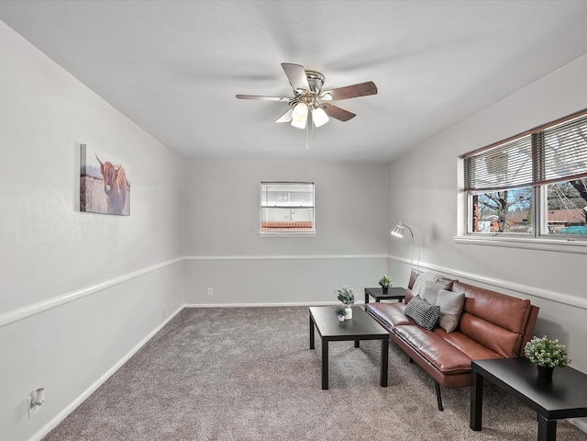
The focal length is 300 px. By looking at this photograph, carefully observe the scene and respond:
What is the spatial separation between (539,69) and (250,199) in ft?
12.9

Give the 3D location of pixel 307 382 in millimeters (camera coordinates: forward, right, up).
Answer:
(2615, 123, -1401)

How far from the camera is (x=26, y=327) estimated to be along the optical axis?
6.05 ft

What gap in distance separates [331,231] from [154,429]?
3.78m

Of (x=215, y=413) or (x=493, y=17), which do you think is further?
(x=215, y=413)

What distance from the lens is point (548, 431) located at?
58.7 inches

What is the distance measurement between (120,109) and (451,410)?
12.5 feet

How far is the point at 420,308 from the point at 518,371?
3.66 feet

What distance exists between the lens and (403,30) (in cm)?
173

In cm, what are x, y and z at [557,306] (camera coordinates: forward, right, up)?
(221, 192, -63)

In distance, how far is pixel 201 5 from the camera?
5.06 feet

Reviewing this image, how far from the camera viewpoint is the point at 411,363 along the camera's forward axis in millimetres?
2977

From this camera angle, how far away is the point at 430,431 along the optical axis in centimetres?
200

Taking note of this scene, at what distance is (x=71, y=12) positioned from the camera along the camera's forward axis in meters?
1.59

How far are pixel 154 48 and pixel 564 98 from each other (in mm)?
2793

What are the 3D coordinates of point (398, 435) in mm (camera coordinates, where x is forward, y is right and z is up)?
(1965, 683, -1398)

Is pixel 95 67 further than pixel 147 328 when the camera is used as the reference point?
No

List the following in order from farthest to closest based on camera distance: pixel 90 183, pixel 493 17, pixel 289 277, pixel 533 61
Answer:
1. pixel 289 277
2. pixel 90 183
3. pixel 533 61
4. pixel 493 17

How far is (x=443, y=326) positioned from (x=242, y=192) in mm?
3545

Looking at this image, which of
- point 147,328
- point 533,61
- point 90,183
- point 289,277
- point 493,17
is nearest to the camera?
point 493,17

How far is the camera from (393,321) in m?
3.08

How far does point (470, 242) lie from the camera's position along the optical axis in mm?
3088

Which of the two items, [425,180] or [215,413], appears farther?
[425,180]
